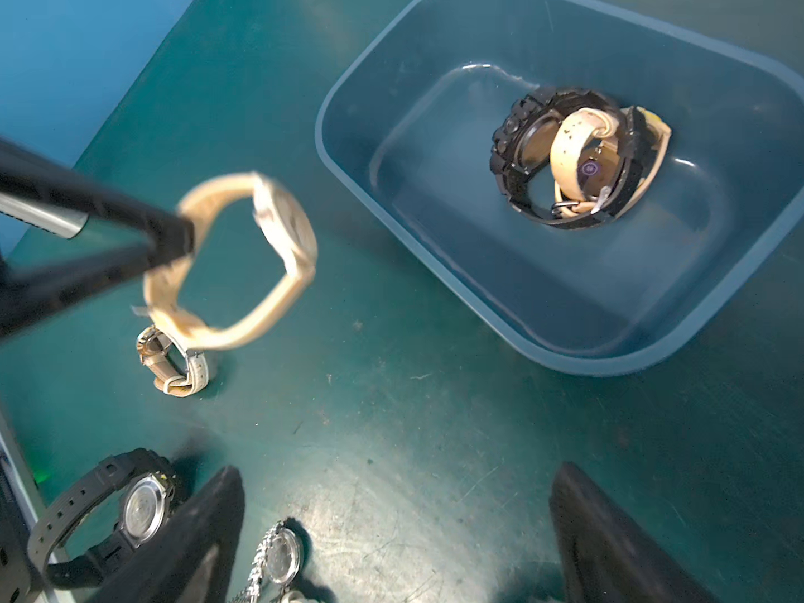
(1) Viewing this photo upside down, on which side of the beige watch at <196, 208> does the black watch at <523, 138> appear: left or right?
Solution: left
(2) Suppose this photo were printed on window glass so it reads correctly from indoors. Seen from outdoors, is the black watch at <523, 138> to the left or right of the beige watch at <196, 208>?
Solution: left
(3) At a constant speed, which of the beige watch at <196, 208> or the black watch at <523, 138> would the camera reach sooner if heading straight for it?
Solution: the beige watch
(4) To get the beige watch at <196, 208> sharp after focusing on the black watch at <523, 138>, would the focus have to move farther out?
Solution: no
